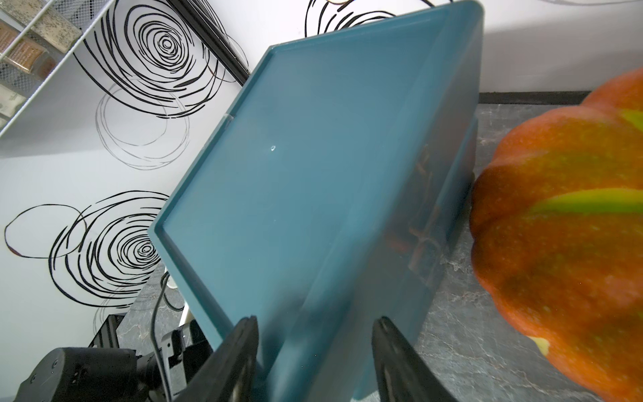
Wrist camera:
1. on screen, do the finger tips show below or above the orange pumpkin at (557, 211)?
The finger tips appear below the orange pumpkin at (557, 211) in the 2D image.
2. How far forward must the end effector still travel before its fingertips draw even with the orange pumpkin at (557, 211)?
About 61 mm, forward only.
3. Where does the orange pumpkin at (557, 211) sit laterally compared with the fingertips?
From here, 150 mm to the right.
